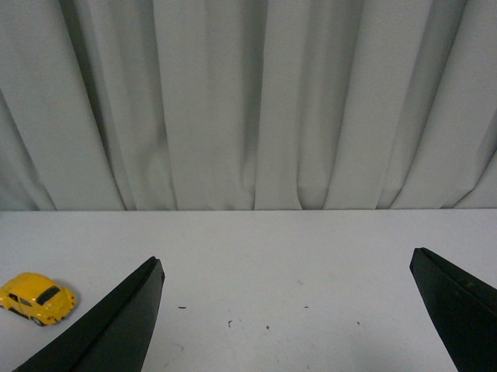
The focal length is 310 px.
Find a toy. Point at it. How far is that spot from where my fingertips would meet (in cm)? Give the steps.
Where the fingertips would meet: at (273, 259), depth ≈ 10.0 cm
Toy: at (32, 294), depth ≈ 36.0 cm
Forward = object depth - fingertip depth = 36.0 - 10.0 = 26.0 cm
Right of the fingertips ≈ -26.2 cm
Down from the fingertips ≈ 10.1 cm
Total distance = sqrt(forward^2 + right^2 + down^2) = sqrt(26.0^2 + (-26.2)^2 + 10.1^2) = 38.3 cm
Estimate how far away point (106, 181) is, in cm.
53.6
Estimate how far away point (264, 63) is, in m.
0.39
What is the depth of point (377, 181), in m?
0.52
